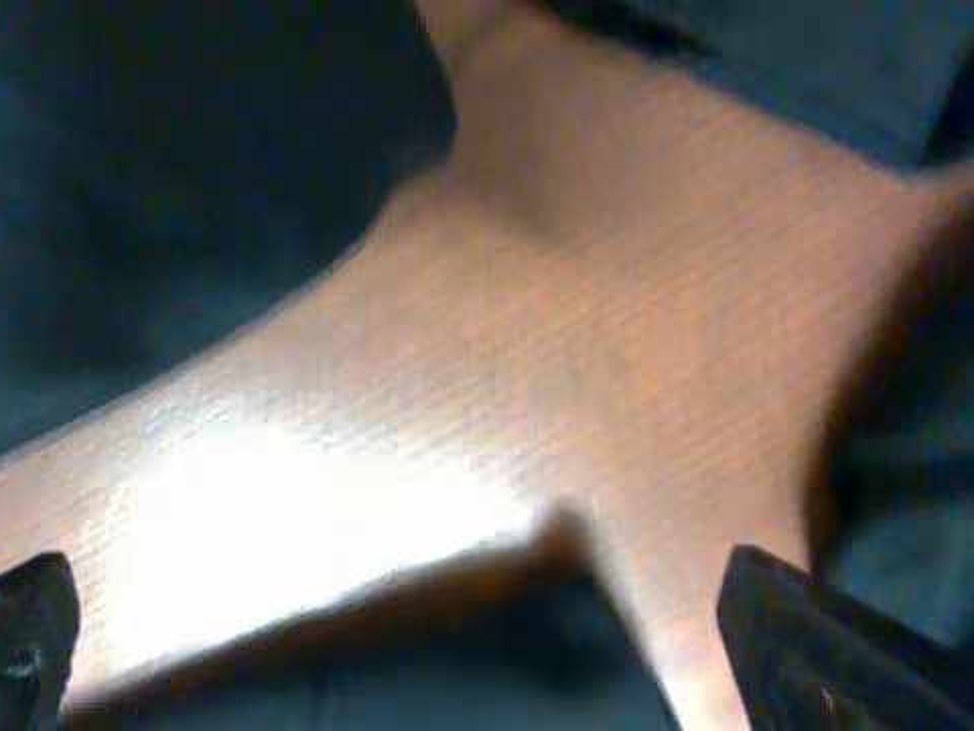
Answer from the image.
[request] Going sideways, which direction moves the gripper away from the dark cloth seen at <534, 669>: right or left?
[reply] left
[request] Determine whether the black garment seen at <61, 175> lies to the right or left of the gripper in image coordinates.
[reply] left
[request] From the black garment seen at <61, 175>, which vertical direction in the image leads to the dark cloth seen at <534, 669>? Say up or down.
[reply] down
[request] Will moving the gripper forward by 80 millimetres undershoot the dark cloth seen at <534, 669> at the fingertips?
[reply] No.
